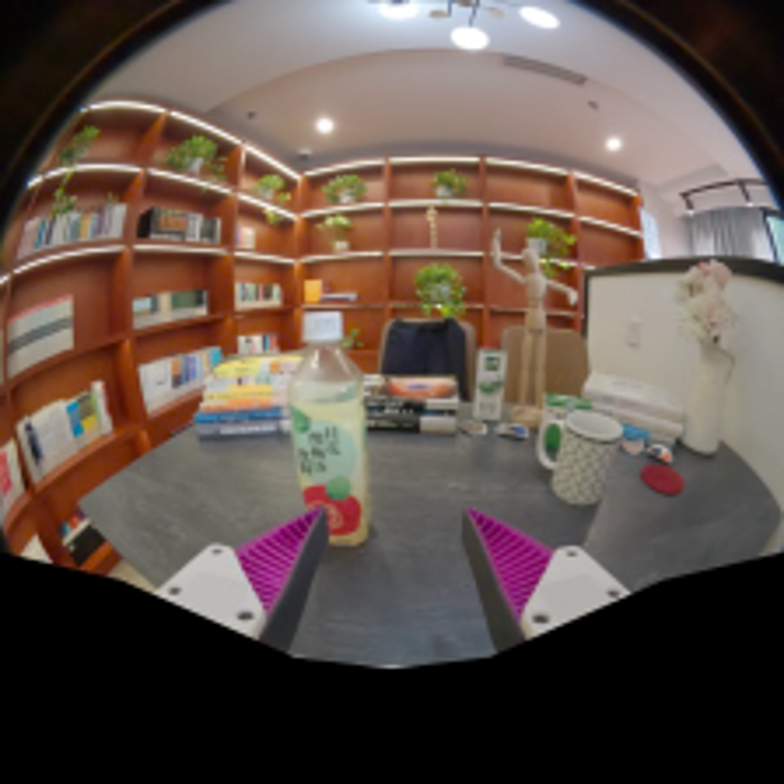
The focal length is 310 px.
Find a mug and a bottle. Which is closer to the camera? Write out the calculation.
Mug: at (582, 453), depth ≈ 31.7 cm
Bottle: at (327, 449), depth ≈ 24.9 cm
Depths: 24.9 < 31.7
Answer: bottle
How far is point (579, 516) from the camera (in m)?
0.32
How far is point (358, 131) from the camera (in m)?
1.71
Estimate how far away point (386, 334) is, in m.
1.13
